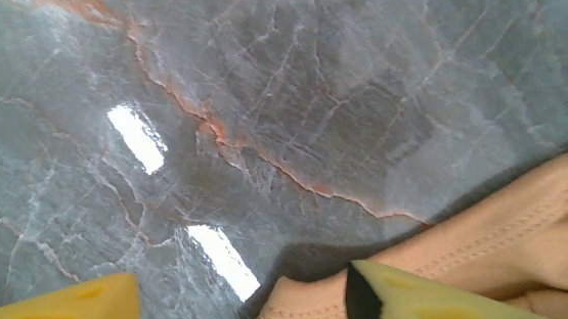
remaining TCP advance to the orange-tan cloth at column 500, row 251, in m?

I'd say 0.021 m.

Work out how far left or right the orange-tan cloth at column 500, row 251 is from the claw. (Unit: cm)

Just about 7.5 cm to the right.

